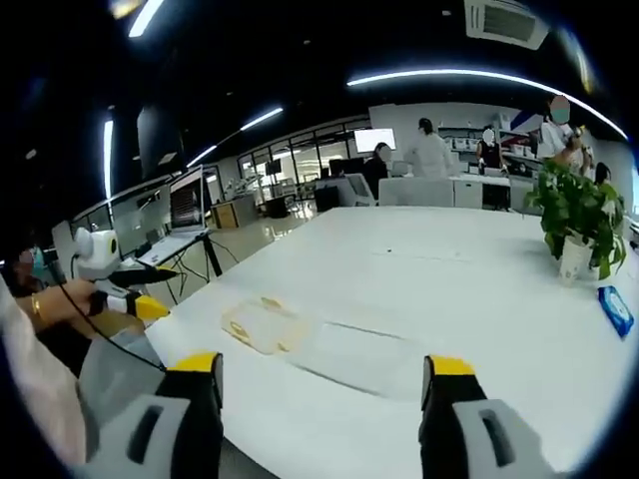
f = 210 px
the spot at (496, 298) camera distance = 0.30m
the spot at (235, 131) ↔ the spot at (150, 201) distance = 2.76m
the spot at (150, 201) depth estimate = 3.87m
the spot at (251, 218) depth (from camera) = 4.52m
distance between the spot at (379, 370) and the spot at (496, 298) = 0.28m
